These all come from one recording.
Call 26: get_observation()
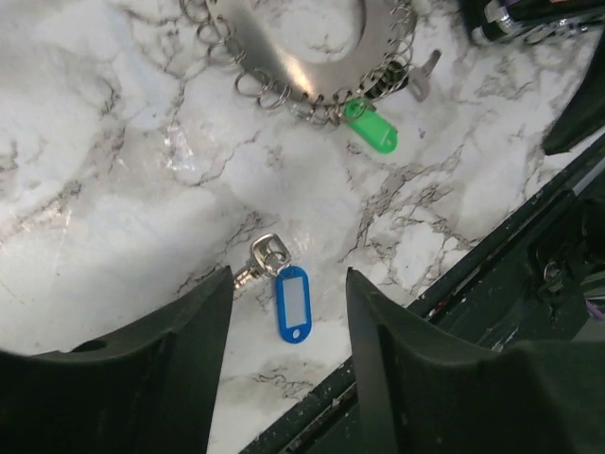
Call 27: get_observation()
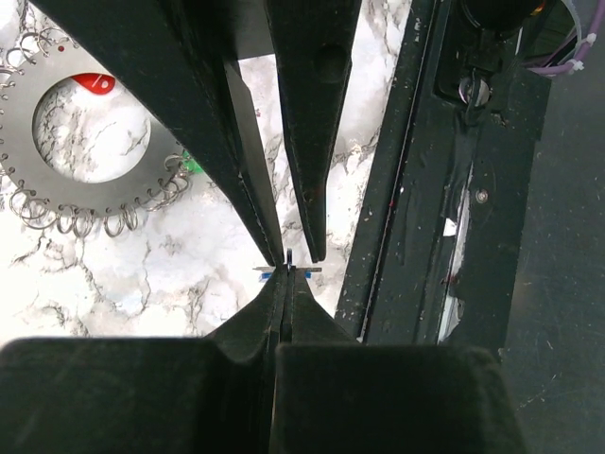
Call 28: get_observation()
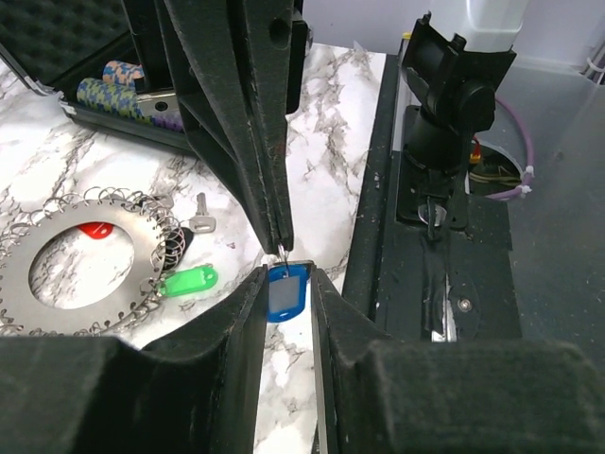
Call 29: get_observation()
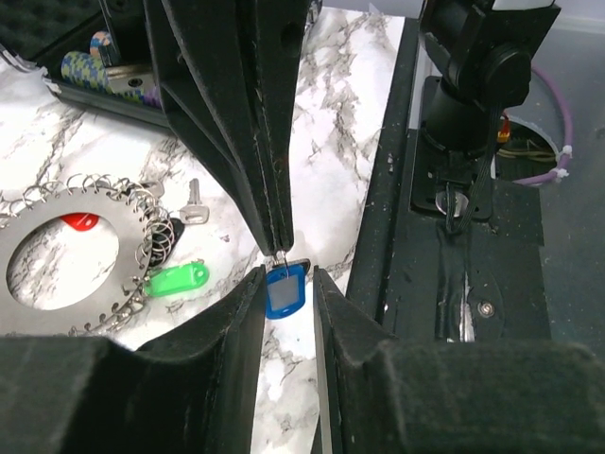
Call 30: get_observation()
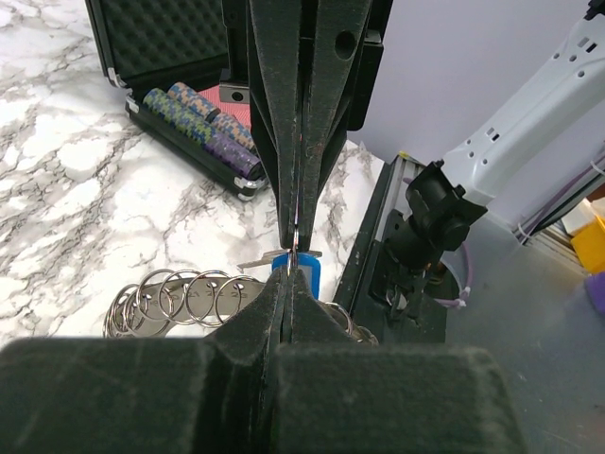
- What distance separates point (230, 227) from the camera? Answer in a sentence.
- From the look of it, point (230, 227) is 44.1 cm from the camera.
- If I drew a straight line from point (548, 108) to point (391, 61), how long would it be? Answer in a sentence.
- Measured point to point, point (548, 108) and point (391, 61) are 37.3 cm apart.
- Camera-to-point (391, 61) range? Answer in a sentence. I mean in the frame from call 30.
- Along the camera's viewing axis, point (391, 61) is 66.2 cm out.
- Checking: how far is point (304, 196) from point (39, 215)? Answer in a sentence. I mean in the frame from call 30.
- The real-world distance between point (304, 196) and point (39, 215) is approximately 32.2 cm.
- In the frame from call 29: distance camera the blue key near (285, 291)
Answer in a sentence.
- The picture puts the blue key near (285, 291) at a depth of 17.2 cm.
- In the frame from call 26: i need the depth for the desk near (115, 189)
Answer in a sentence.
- Measured from the camera, the desk near (115, 189) is 18.8 cm away.
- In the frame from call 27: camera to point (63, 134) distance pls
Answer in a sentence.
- Looking through the camera, point (63, 134) is about 28.6 cm away.
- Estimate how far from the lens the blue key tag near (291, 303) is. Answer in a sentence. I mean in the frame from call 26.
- The z-distance from the camera to the blue key tag near (291, 303) is 23.1 cm.
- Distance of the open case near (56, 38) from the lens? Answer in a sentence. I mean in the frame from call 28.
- The camera is separated from the open case near (56, 38) by 42.8 cm.
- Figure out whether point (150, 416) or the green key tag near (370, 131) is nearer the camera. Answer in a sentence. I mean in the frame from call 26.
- Of the green key tag near (370, 131) and point (150, 416), the lower depth value goes to point (150, 416).
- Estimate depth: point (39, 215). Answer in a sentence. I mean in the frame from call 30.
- Point (39, 215) has a depth from the camera of 34.9 cm.
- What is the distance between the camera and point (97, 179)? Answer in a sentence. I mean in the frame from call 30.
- The distance between the lens and point (97, 179) is 40.5 cm.
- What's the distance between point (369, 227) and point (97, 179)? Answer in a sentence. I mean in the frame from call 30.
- The segment joining point (369, 227) and point (97, 179) has a length of 36.6 cm.
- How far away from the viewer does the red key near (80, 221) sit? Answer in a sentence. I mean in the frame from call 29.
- The red key near (80, 221) sits 31.9 cm from the camera.
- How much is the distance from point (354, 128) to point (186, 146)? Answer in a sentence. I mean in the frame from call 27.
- The Euclidean distance from point (354, 128) to point (186, 146) measures 25.0 cm.
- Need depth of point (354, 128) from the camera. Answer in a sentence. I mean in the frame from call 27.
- Looking through the camera, point (354, 128) is about 32.5 cm away.
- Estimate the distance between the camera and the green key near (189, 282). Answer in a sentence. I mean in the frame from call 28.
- From the look of it, the green key near (189, 282) is 31.4 cm from the camera.
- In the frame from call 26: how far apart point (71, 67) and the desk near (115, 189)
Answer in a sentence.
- Going straight from point (71, 67) to the desk near (115, 189) covers 6.3 cm.
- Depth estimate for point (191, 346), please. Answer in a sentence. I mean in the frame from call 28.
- The z-distance from the camera to point (191, 346) is 7.3 cm.
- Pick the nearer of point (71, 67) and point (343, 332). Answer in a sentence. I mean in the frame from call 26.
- When point (71, 67) and point (343, 332) are compared by distance to the camera, the closer is point (71, 67).
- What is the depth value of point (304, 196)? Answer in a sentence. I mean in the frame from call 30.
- The camera sees point (304, 196) at a depth of 14.9 cm.
